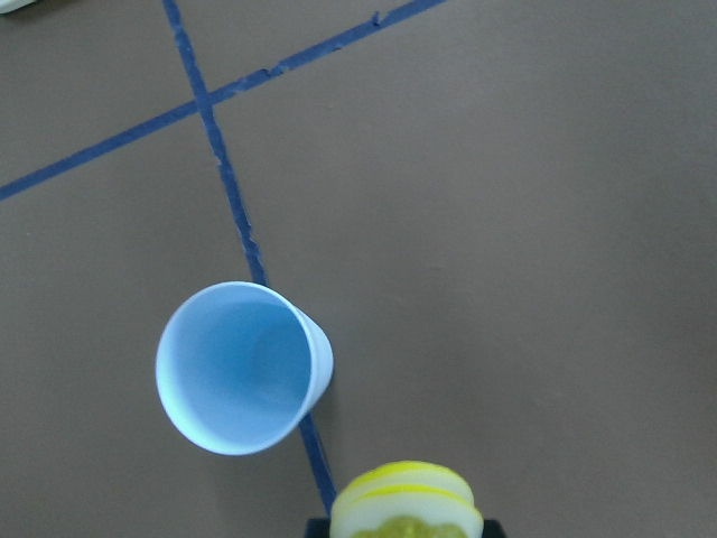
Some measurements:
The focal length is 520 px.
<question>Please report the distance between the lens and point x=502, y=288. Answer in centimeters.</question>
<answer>30.3 cm</answer>
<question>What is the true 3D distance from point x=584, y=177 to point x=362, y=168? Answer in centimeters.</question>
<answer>13.3 cm</answer>
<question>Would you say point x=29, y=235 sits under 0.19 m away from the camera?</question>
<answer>no</answer>
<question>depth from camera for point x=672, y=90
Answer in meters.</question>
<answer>0.303 m</answer>
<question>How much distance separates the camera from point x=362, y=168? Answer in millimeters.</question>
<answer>328 mm</answer>
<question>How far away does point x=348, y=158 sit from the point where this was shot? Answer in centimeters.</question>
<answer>33.1 cm</answer>
